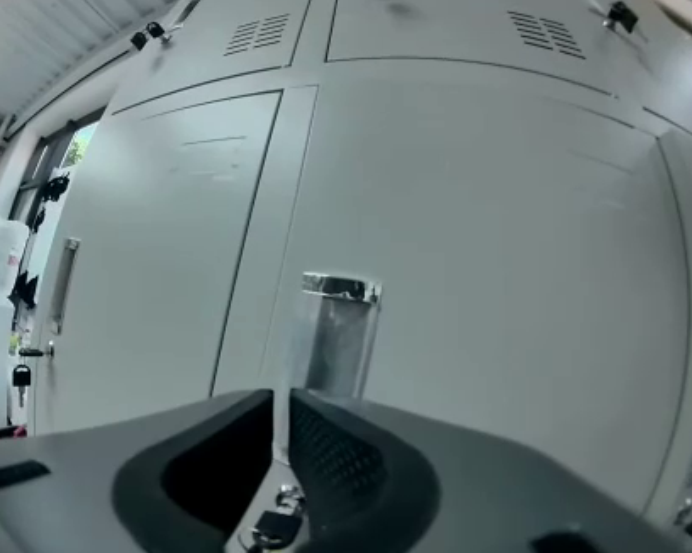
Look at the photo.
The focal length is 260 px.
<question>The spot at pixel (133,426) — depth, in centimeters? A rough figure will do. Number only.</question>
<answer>5</answer>
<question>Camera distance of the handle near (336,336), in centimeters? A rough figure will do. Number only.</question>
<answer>13</answer>
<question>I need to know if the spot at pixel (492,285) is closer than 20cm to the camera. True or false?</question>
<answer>true</answer>
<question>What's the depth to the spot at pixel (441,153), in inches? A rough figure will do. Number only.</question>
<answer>6</answer>
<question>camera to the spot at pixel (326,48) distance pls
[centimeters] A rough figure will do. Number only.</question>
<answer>17</answer>
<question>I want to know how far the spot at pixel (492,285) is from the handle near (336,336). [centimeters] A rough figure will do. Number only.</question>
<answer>9</answer>
